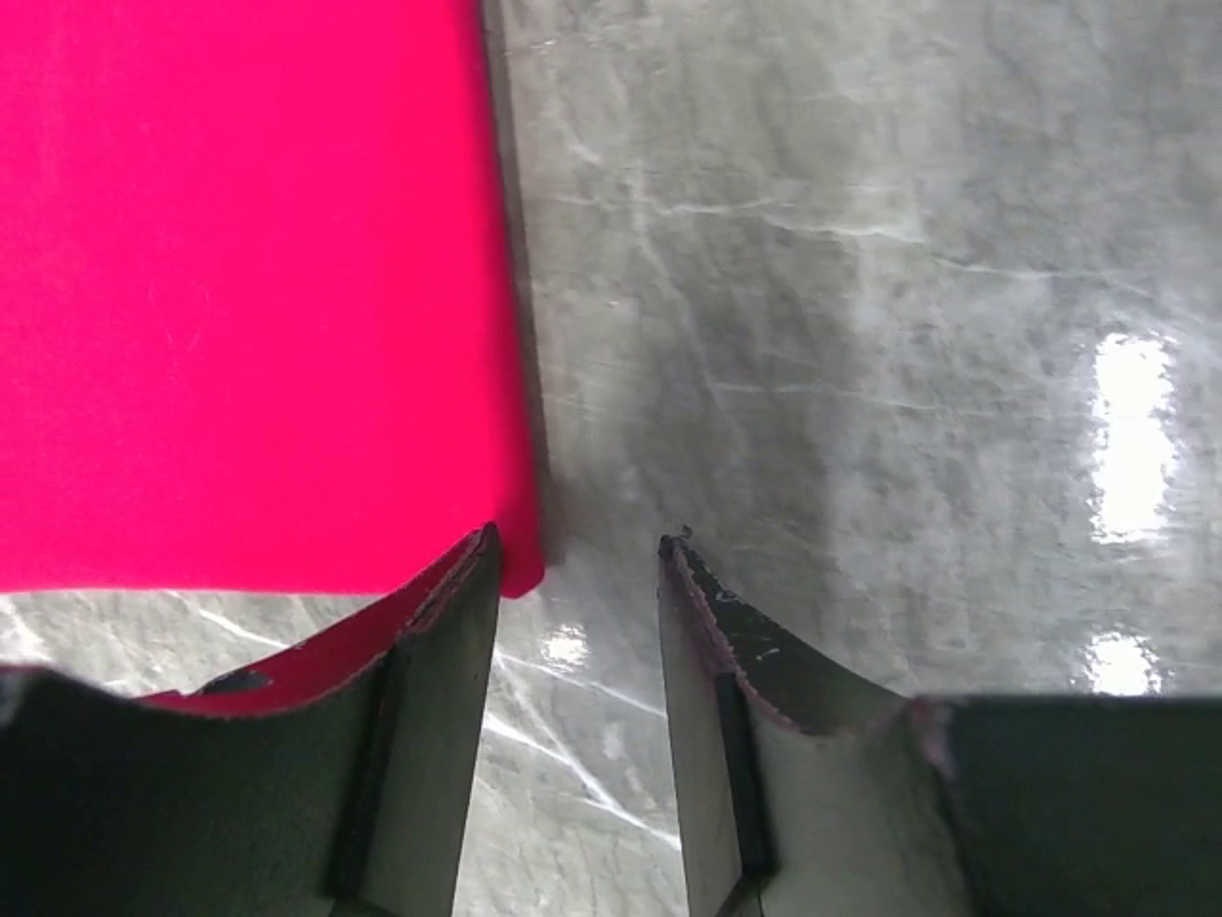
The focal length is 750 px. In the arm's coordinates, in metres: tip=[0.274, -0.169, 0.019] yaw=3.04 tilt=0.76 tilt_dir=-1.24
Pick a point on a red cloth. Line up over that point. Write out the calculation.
Red cloth: at (260, 373)
Going straight down, the gripper lands at: (598, 538)
Offset right in the picture ≈ -0.083 m
Offset up in the picture ≈ 0.032 m
Picture right, in the arm's axes = (cos(yaw), sin(yaw)) = (cos(3.04), sin(3.04)) = (-0.995, 0.101)
Picture up, in the arm's axes = (-sin(yaw), cos(yaw)) = (-0.101, -0.995)
Move = offset right · picture right + offset up · picture up = -0.083 · (-0.995, 0.101) + 0.032 · (-0.101, -0.995) = (0.079, -0.040) m
Goal = tip + move = (0.274, -0.169) + (0.079, -0.040) = (0.353, -0.209) m
Distance to move = √(0.079² + (-0.040)²) = 0.089 m
Lined up already (within 0.02 m)? 0.089 ≥ 0.02, so no
